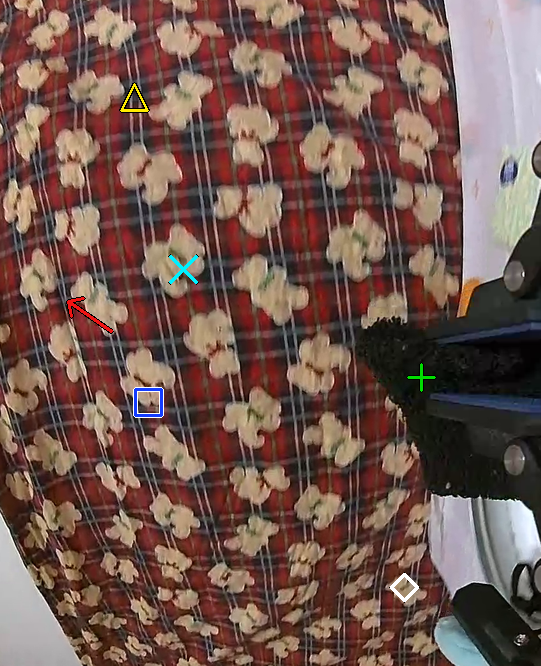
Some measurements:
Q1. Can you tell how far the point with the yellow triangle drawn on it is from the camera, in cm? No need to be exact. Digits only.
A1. 40

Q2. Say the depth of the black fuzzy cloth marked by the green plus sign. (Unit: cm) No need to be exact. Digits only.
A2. 12

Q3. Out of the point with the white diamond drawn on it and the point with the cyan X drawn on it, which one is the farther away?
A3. point with the white diamond drawn on it

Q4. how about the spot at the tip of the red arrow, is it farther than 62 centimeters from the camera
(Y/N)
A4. N

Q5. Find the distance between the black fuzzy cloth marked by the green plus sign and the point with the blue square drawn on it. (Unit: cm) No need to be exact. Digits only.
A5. 41

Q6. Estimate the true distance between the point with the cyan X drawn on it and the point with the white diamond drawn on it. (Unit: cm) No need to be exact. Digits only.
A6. 67

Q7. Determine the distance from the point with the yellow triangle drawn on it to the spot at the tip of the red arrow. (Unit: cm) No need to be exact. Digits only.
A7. 26

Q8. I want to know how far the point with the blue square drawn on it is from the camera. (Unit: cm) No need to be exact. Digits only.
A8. 47

